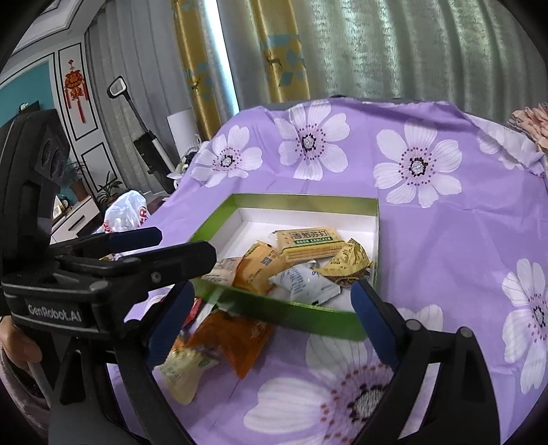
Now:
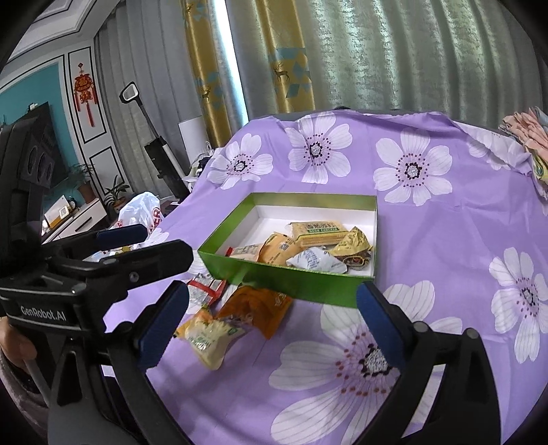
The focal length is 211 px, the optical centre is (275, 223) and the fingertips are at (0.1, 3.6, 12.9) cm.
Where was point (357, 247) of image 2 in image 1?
[354, 266]
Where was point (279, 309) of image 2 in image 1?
[257, 341]
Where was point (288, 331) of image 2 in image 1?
[268, 366]
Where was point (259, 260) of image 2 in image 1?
[236, 279]
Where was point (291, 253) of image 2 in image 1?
[275, 269]
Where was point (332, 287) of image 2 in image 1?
[321, 316]
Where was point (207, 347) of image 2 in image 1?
[177, 379]
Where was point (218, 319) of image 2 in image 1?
[189, 348]
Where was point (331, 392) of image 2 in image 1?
[313, 438]
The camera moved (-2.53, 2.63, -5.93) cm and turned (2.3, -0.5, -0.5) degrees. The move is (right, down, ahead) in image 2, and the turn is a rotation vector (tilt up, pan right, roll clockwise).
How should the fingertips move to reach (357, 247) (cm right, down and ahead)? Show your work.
Same point in image 1: (354, 266)
Lens distortion: small
With the camera's turn undone = (354, 266) rotated by (-2.3, 0.5, 0.5) degrees = (356, 276)
Disparity in y = 276 − 247 = 29 px
Pixels from centre = 276 − 223 = 53 px
Depth = (focal length × move down − pixels from centre × move ahead) / disparity = (211 × 2.63 − 53 × (-5.93)) / 29 = (554.93 − (-314.29)) / 29 = 869.22 / 29 = 30.0 cm
Right of the camera ≈ 12.5 cm
Down from the camera ≈ 3.6 cm
Offset = (right, down, depth) − fingertips = (12.5, 3.6, 30.0) − (0.1, 3.6, 12.9) = (12.4, 0.0, 17.1) cm
If I closed now, would that point be between the fingertips? no
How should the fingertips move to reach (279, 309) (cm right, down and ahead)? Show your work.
Same point in image 1: (257, 341)
Lens distortion: too large to triangulate
Depth by eye ≈ 26.2 cm
Right of the camera ≈ 0.6 cm
Down from the camera ≈ 11.3 cm
Offset = (right, down, depth) − fingertips = (0.6, 11.3, 26.2) − (0.1, 3.6, 12.9) = (0.5, 7.7, 13.3) cm
If I closed now, would that point be between the fingertips? no
